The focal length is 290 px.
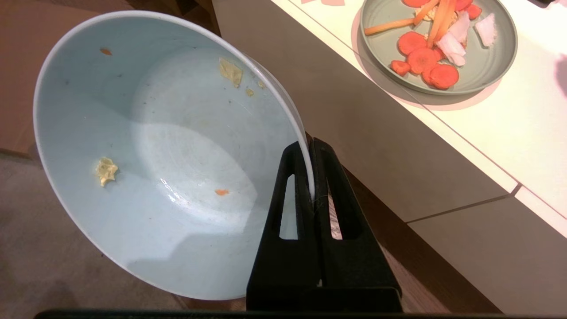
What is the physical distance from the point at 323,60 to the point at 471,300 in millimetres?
660

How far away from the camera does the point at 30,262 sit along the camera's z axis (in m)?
0.671

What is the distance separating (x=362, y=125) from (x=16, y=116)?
0.842 metres

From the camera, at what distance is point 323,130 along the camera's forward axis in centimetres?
59.0

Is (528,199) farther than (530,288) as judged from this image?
No

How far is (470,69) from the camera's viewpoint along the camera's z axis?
0.361 metres

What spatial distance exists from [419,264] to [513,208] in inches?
15.83

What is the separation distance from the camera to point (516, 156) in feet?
1.106

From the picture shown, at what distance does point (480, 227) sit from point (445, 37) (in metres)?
0.273

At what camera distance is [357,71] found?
0.374m

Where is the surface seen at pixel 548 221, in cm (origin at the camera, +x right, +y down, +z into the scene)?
(29.2, 6.5, 31.3)

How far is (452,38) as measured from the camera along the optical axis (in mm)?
365

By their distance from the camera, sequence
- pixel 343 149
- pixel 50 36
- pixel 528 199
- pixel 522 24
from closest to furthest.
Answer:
pixel 528 199 < pixel 522 24 < pixel 343 149 < pixel 50 36

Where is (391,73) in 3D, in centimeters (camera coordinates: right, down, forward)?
(13.0, -10.8, 34.6)

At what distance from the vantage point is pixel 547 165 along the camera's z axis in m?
0.333

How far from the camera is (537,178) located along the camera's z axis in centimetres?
32.9

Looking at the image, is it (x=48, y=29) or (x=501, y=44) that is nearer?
(x=501, y=44)

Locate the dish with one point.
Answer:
(155,155)
